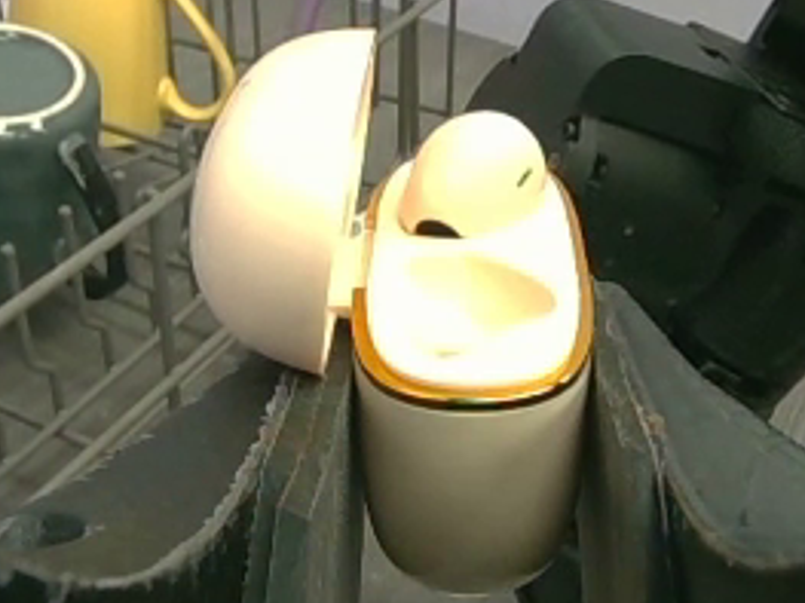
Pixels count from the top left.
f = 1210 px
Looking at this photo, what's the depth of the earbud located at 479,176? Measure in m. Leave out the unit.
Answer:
0.116
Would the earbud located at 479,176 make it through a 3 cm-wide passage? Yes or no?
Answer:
yes
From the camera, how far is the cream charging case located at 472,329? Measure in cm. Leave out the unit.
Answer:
10.8
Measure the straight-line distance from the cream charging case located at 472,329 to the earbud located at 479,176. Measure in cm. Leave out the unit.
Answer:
1.6
